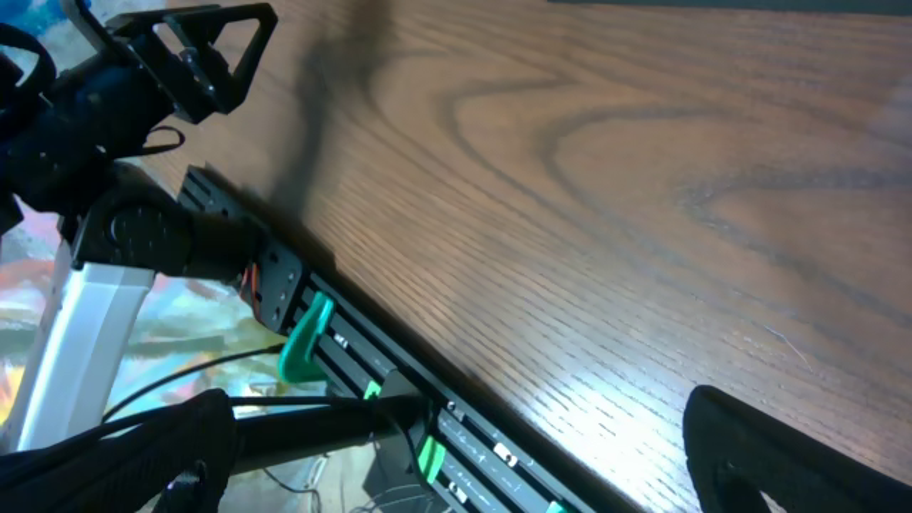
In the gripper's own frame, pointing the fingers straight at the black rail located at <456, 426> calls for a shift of 2 millimetres right and 142 millimetres down.
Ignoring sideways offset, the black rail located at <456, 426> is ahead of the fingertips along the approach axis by 141 millimetres.
